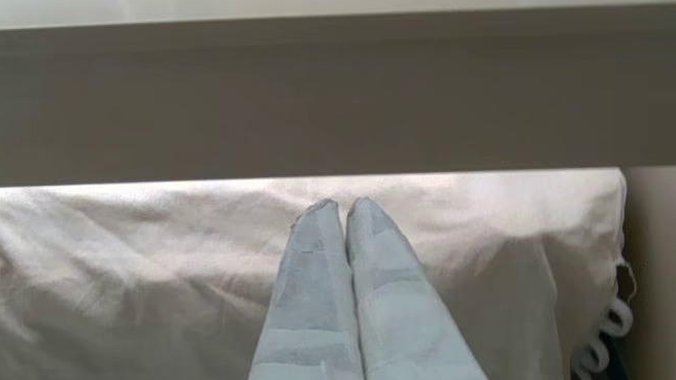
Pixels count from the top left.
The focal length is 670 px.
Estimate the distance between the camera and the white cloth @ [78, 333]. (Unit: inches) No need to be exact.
26 in.
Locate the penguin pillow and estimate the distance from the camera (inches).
Can't see any penguin pillow.
